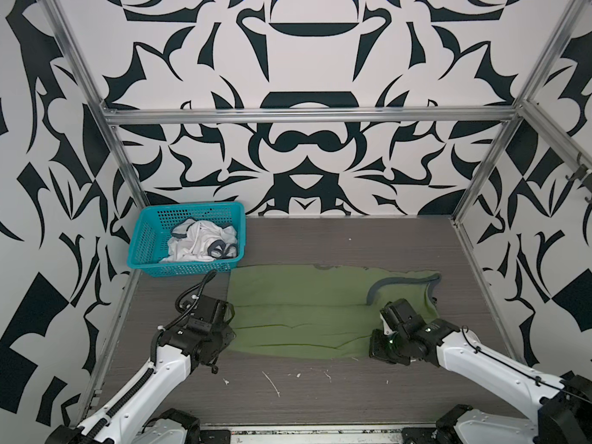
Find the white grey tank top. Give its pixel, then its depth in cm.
(190, 240), 103.5 cm
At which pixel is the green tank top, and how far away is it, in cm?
(291, 311), 96.2 cm
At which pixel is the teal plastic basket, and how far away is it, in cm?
(177, 240), 107.7 cm
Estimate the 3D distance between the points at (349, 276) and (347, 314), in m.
0.14
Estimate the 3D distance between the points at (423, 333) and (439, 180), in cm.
73.3
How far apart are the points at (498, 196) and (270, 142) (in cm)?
75.9
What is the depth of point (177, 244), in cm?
104.9
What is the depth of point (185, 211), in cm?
125.8
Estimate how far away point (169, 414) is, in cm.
66.6
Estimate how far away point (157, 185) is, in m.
1.16
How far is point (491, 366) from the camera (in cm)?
51.5
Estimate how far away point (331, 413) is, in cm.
80.5
